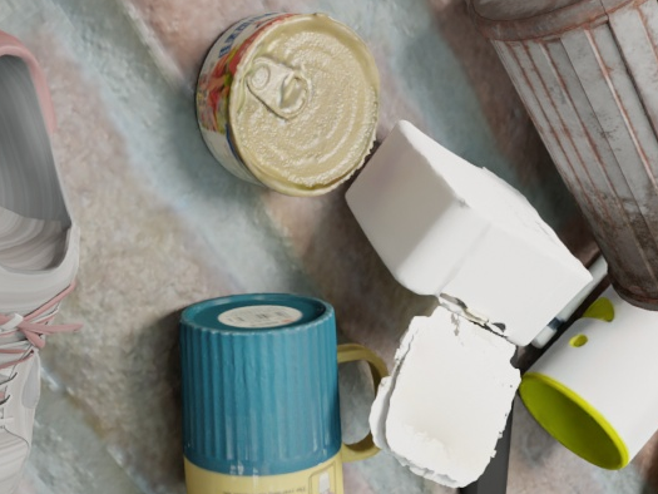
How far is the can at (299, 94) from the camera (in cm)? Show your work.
Edges: (195, 102), (379, 102)
Physical size ~ 9.1 cm
Size in the image = 379 - 195 = 184 px
Focal length ~ 1150 px
Distance from the camera = focal length * physical size / size in the image = 1150 * 9.1 / 184 = 56.9 cm
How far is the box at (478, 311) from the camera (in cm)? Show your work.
Edges: (511, 185), (372, 441)
Physical size ~ 14.9 cm
Size in the image = sqrt((511 - 372)**2 + (441 - 185)**2) = 291 px
Distance from the camera = focal length * physical size / size in the image = 1150 * 14.9 / 291 = 58.9 cm
